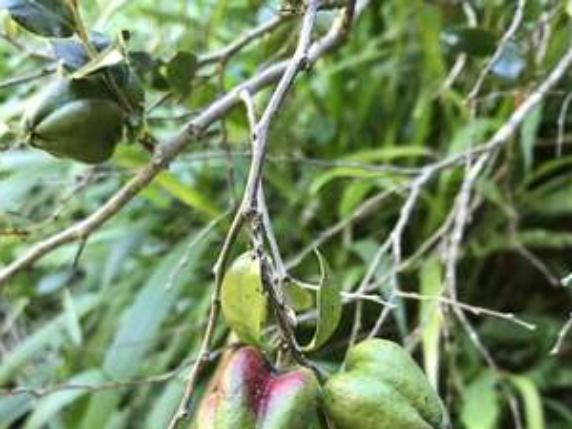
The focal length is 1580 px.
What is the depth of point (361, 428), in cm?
32.2
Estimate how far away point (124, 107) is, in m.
0.400
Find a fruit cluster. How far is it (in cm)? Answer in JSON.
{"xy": [306, 410], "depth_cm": 31.9}
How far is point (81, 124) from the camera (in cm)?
38.9
